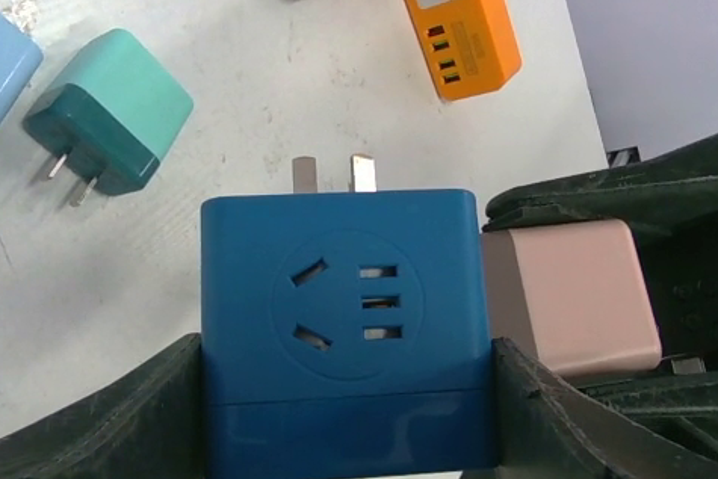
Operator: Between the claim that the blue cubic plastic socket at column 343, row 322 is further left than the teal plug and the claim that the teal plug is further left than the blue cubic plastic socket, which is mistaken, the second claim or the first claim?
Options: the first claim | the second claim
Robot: the first claim
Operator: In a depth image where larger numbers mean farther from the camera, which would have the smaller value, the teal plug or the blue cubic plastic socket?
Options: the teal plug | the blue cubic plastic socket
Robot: the blue cubic plastic socket
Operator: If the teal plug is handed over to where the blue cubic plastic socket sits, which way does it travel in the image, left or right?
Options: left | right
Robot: right
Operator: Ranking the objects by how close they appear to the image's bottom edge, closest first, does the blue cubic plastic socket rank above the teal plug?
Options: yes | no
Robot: yes
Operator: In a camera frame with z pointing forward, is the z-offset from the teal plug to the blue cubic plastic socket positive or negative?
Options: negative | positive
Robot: negative
